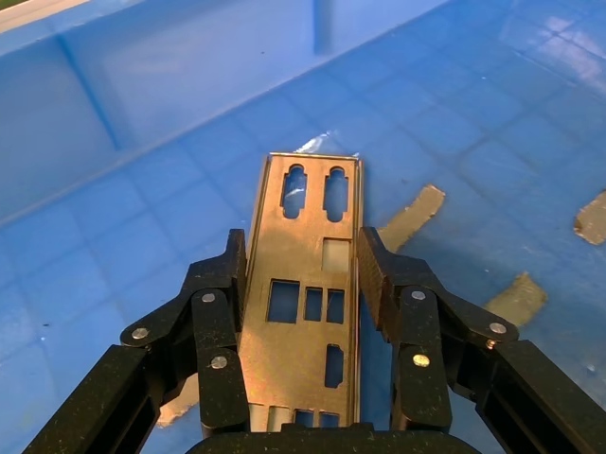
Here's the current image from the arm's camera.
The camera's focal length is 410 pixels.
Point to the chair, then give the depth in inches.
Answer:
No chair in view, so I can't say.
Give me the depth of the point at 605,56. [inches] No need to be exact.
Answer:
11 inches
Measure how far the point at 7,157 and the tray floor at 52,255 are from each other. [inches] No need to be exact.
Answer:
2 inches
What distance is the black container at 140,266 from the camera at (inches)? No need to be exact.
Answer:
I can't answer that: there isn't a black container in the photo.
